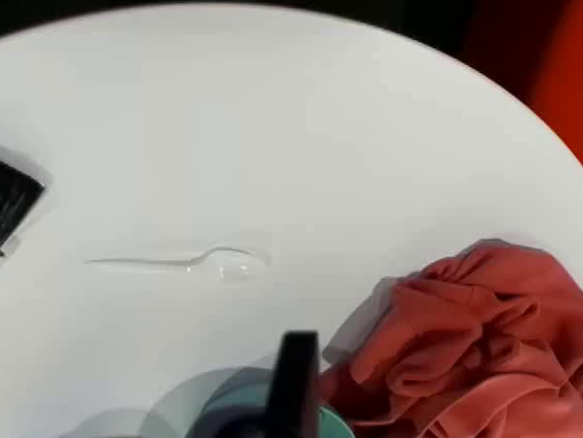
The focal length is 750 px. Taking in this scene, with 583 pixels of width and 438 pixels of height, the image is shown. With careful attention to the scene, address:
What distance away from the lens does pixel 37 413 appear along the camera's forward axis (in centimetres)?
67.3

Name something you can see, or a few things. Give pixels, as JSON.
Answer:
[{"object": "clear plastic spoon", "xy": [166, 262]}]

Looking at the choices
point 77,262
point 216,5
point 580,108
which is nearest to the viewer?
point 216,5

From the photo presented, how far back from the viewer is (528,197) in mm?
688

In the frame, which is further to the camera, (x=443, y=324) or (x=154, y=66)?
(x=443, y=324)

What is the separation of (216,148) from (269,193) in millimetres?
58

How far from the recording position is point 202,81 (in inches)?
23.32

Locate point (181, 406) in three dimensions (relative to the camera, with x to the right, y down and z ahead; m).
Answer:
(-0.100, 0.173, 0.699)

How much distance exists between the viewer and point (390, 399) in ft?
2.262

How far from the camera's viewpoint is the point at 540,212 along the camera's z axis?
696 mm

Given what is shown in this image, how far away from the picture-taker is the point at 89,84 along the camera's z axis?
57.8 cm

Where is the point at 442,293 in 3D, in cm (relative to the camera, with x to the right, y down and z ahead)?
(13.9, 6.8, 67.6)

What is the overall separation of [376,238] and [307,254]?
0.209 feet

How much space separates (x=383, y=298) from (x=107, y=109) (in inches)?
11.47

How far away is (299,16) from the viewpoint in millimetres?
589

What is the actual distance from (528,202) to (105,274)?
381 millimetres

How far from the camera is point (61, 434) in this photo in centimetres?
68.6
